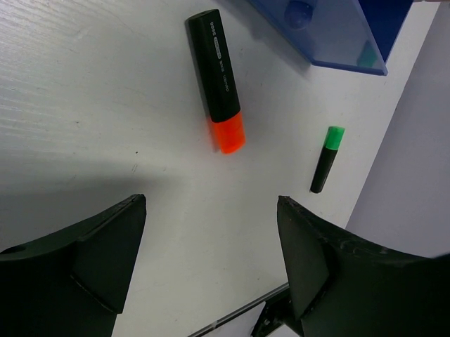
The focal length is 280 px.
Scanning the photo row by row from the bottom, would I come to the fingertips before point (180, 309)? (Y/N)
N
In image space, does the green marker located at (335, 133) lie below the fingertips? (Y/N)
N
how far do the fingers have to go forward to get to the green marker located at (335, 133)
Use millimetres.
approx. 212 mm
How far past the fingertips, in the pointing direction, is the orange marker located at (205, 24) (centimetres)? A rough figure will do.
approx. 10 cm
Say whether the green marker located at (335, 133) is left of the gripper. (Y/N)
N
